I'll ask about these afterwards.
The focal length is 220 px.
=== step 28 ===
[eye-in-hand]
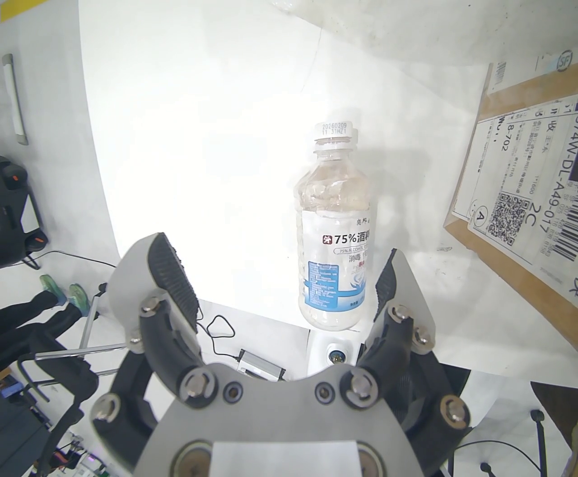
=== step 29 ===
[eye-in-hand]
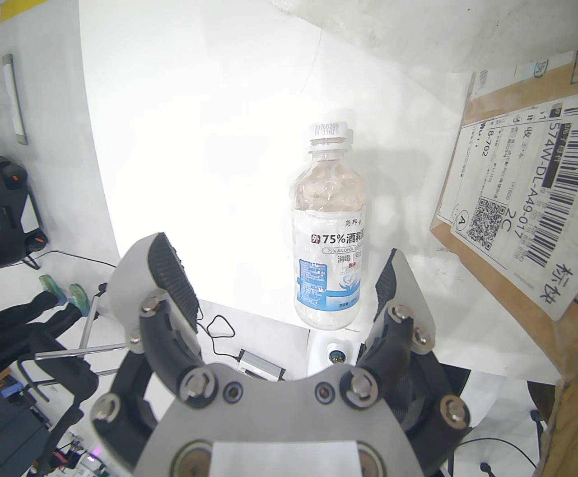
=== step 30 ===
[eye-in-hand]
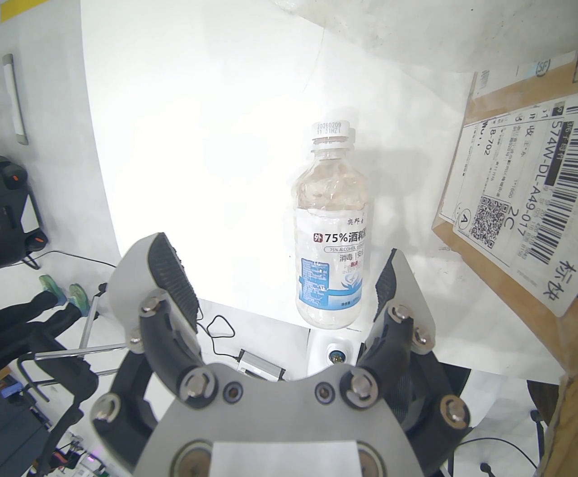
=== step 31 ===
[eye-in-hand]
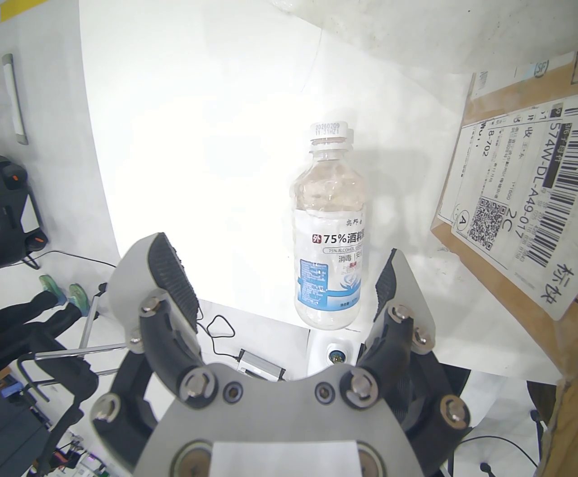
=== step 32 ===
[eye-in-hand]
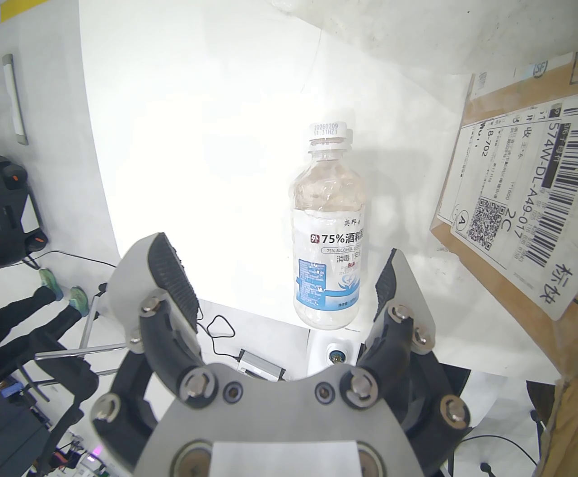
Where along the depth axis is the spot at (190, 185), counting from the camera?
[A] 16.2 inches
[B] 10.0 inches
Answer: B
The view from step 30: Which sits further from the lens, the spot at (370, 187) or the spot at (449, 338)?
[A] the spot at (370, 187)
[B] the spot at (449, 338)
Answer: B
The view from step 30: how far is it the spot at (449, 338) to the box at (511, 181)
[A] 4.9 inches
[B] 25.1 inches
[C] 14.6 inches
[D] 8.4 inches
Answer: D
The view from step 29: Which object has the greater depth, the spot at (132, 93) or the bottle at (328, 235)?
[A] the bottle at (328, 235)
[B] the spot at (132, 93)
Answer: B
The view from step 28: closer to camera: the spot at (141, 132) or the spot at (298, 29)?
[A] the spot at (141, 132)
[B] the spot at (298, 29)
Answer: B
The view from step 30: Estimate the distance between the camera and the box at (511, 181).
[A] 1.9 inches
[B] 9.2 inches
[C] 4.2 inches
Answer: C
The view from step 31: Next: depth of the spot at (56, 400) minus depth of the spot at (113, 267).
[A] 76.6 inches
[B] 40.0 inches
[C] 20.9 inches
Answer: B
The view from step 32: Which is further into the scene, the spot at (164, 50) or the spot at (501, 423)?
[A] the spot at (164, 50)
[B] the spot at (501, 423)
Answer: B
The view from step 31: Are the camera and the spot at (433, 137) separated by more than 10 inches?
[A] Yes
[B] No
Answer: B
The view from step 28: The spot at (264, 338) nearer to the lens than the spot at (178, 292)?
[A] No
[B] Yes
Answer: A
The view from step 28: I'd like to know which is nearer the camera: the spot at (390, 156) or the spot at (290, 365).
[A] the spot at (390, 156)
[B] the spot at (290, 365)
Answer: A
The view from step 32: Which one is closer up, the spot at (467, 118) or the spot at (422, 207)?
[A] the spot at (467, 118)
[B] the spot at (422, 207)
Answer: A
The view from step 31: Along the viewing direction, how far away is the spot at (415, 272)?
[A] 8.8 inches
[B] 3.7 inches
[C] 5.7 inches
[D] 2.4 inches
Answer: A
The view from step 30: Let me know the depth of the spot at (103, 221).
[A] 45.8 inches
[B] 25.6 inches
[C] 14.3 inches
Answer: A
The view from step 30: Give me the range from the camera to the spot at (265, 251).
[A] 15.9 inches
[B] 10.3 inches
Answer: B
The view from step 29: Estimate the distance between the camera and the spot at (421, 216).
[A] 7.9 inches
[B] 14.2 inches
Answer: A
